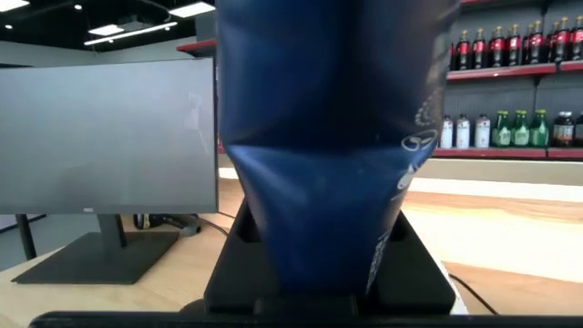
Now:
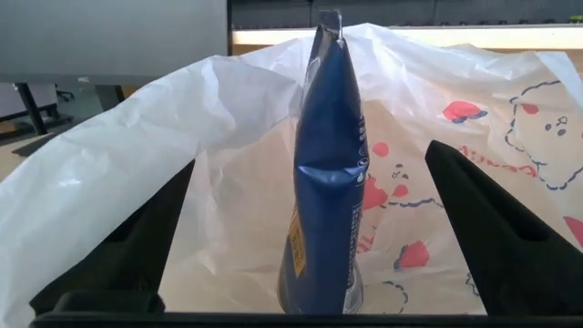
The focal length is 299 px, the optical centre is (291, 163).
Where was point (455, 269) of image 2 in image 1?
out of view
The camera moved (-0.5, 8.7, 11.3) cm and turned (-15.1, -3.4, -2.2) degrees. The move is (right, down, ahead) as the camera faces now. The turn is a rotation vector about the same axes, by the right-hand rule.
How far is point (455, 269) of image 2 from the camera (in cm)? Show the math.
Same point in image 1: out of view, so can't triangulate
Estimated depth ≈ 21.9 cm
